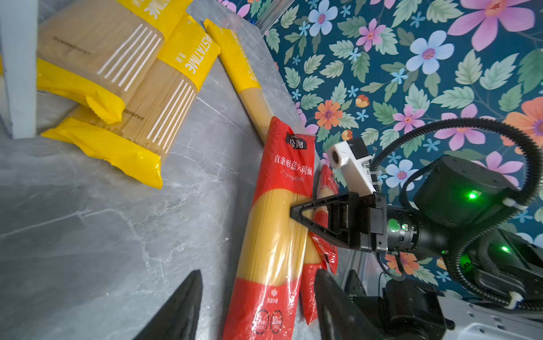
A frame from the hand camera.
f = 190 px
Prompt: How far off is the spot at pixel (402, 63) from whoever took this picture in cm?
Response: 50.5

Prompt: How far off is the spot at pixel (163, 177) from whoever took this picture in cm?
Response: 21.8

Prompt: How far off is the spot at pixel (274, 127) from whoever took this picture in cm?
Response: 28.4

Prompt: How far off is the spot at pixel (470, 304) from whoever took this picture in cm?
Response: 29.8

